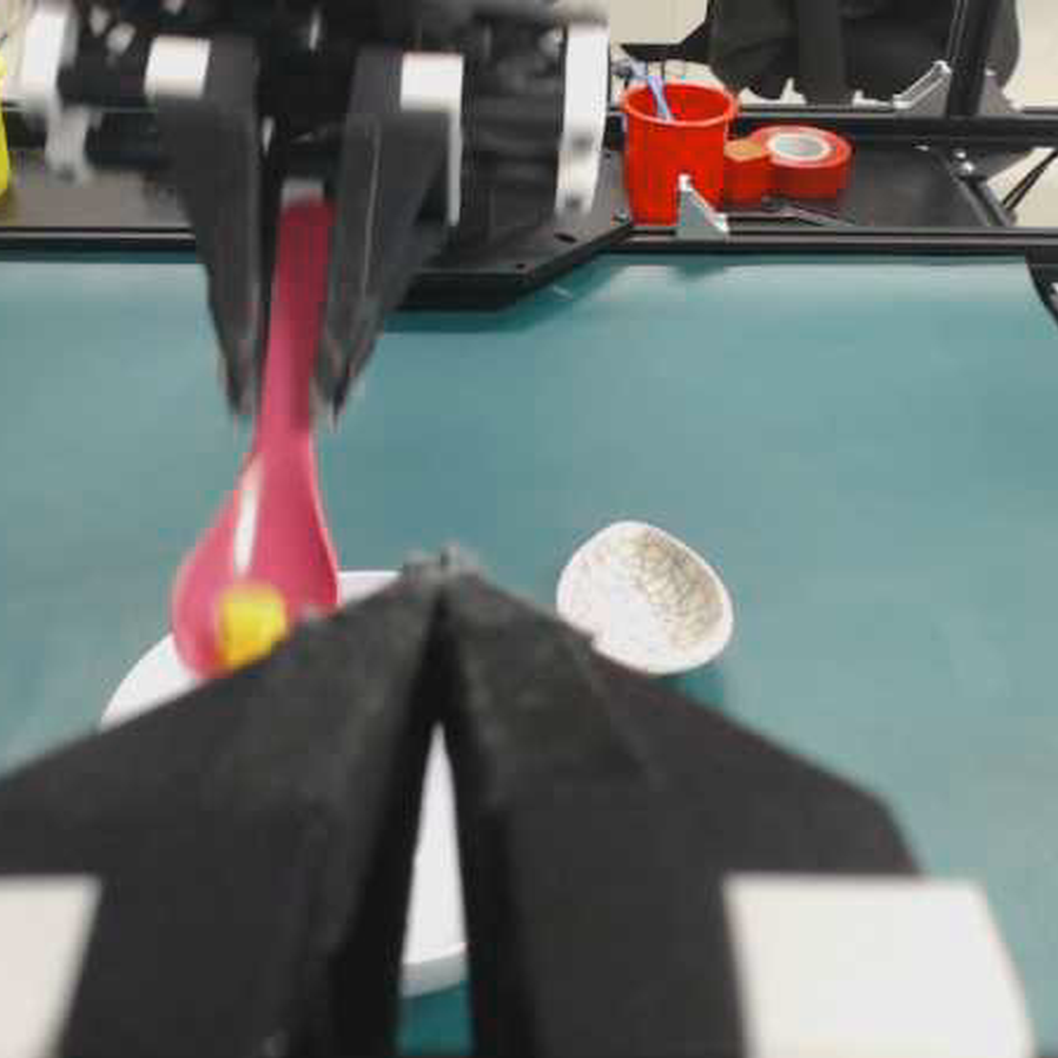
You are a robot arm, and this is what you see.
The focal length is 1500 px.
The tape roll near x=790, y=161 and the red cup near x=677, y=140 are 0.082 m apart.
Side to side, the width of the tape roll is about 0.047 m.
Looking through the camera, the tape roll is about 0.834 m away.
